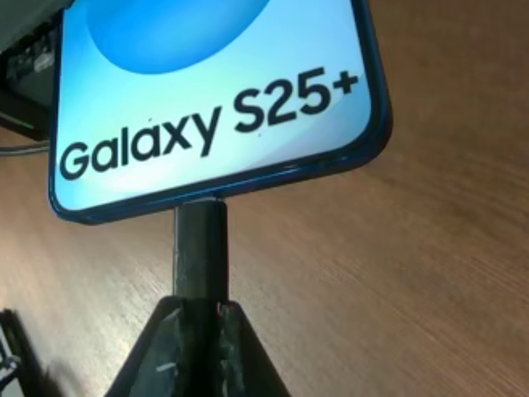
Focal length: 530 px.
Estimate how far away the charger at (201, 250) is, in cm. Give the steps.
Real span ≈ 1.0 cm
Endpoints: (173, 250), (226, 250)
Span in pixels = 226 - 173 = 53 px
Distance = focal length × real span / span in pixels = 530 × 1.0 / 53 = 10.0 cm
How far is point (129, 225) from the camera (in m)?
0.506
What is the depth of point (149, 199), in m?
0.108
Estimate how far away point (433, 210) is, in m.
0.315
